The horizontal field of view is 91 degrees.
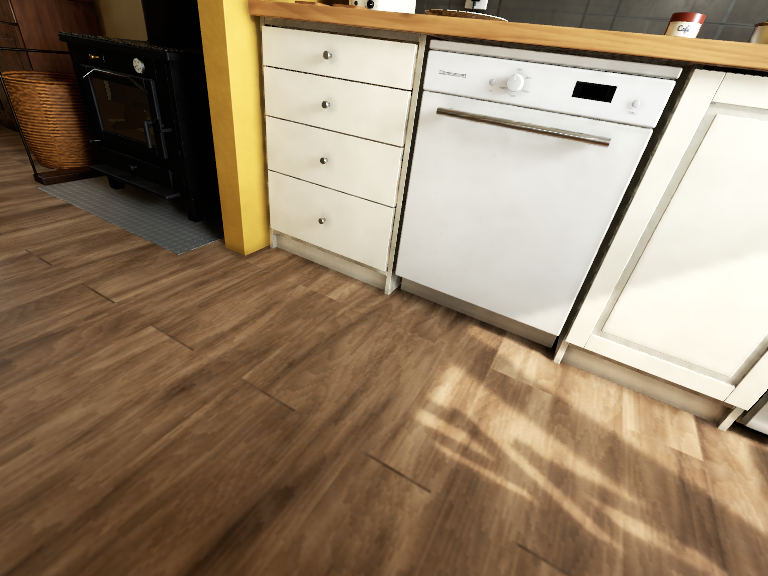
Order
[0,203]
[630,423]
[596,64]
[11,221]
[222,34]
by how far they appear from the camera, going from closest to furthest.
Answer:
[596,64] → [630,423] → [222,34] → [11,221] → [0,203]

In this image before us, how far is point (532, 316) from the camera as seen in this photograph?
1207mm

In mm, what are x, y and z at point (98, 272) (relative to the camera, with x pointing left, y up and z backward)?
(1051, 57, -1381)

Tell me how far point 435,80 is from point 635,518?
118.8 centimetres

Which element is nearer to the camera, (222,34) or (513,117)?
(513,117)

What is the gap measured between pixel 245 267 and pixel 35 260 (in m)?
0.746

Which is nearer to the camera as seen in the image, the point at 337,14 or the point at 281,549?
the point at 281,549

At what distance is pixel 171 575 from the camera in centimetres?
64.4

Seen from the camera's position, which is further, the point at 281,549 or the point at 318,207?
the point at 318,207

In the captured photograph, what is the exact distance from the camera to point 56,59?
7.797 feet

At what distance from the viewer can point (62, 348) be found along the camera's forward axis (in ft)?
3.442

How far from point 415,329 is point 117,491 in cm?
89.4

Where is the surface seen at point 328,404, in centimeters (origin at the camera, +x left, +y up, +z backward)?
(14.7, -30.8, -99.3)

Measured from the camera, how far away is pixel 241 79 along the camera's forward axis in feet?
4.265

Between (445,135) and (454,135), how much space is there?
0.028 meters

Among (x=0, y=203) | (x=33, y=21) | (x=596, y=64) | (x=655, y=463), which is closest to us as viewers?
(x=596, y=64)

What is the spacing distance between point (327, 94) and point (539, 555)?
135.9 centimetres

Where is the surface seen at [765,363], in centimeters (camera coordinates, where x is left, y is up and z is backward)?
(-95.9, -19.0, -94.3)

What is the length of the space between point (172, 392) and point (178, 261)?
0.720m

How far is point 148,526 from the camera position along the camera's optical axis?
70.3 centimetres

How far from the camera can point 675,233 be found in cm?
92.7

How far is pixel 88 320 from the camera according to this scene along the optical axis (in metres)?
1.158

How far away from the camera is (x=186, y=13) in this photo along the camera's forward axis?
6.931 feet
